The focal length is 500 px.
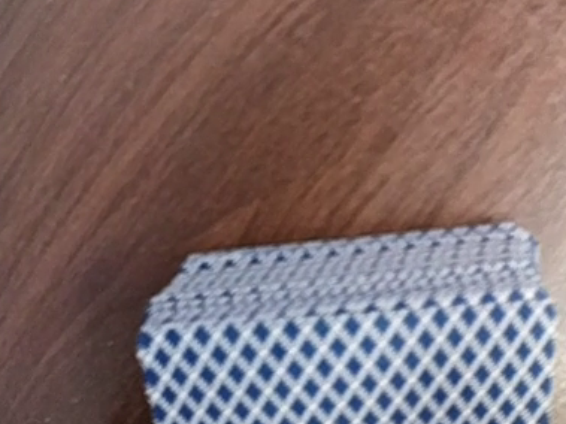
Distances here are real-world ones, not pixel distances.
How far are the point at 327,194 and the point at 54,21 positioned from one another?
0.204 feet

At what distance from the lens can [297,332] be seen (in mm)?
70

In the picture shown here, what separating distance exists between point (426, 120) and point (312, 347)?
0.138 feet

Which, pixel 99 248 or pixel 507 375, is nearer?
pixel 507 375

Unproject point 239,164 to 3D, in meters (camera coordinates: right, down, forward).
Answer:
(-0.007, -0.008, 0.086)

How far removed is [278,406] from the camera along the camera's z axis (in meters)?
0.07

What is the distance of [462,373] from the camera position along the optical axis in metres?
0.07

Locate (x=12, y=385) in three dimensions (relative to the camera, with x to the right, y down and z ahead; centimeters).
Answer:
(-6.1, 3.8, 9.8)

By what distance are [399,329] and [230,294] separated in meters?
0.03

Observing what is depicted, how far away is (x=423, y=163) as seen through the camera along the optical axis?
83 mm

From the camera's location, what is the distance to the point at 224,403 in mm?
72

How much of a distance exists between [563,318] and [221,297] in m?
0.06

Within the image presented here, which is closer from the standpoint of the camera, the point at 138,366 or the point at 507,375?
the point at 507,375

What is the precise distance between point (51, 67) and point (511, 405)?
0.10m

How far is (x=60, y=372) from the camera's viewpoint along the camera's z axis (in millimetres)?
96

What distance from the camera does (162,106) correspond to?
86 mm

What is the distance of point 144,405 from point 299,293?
4.6 centimetres

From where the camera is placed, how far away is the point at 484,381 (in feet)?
0.22

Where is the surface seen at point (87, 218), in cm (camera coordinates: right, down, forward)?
(-3.7, 0.1, 9.0)

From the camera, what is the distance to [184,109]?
86 mm
